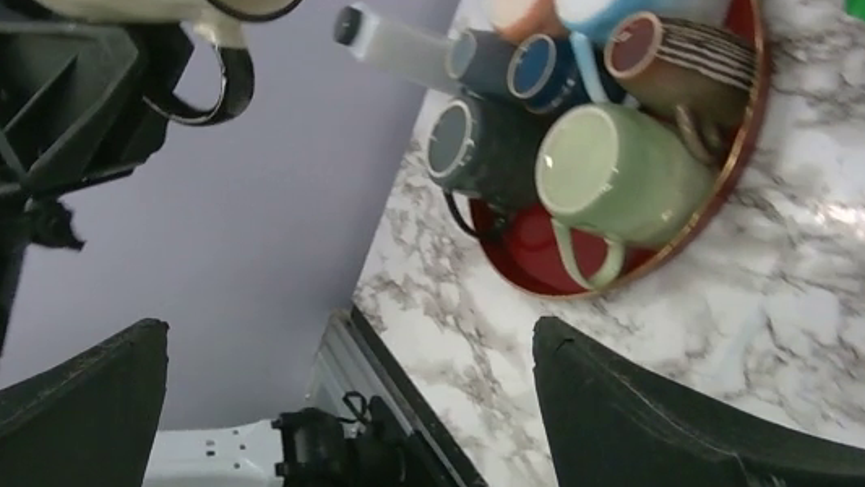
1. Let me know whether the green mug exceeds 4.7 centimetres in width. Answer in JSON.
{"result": true}
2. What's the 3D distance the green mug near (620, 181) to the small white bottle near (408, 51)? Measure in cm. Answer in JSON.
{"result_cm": 28.8}
